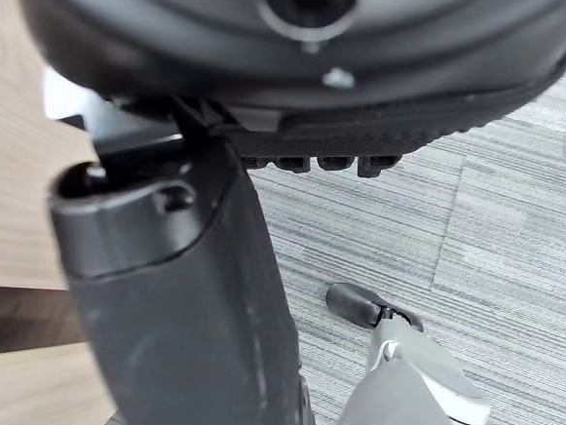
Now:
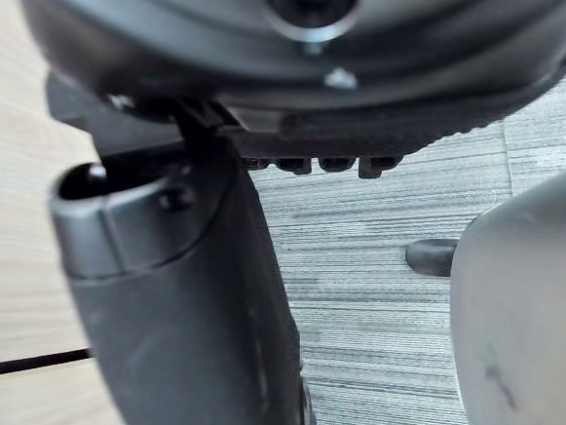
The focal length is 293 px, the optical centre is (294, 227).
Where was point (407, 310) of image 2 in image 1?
[308, 341]
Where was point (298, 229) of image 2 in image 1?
hidden
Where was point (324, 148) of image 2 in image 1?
on the gripper
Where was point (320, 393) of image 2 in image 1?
hidden
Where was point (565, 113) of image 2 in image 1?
[503, 224]
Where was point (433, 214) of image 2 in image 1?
[364, 265]
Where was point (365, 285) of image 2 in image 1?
hidden
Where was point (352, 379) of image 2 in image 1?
hidden
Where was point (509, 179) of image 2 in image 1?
[436, 261]
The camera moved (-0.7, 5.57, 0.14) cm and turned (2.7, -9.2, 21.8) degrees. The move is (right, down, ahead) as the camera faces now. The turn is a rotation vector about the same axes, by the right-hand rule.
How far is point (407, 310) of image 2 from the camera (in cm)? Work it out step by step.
In image 1: (308, 341)
Lens distortion: small
Corrected for the turn = (308, 341) rotated by (-2.7, 9.2, -21.8) degrees = (402, 338)
Parallax in y = 338 - 310 = 28 px
Pixels from centre = 338 - 227 = 111 px
Depth = (focal length × move down - pixels from centre × move ahead) / parallax = (293 × 5.57 - 111 × 0.14) / 28 = (1632.01 - 15.54) / 28 = 1616.47 / 28 = 57.7 cm
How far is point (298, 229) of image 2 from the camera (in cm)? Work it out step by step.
In image 1: hidden, so can't triangulate
Depth by eye ≈ 69.9 cm
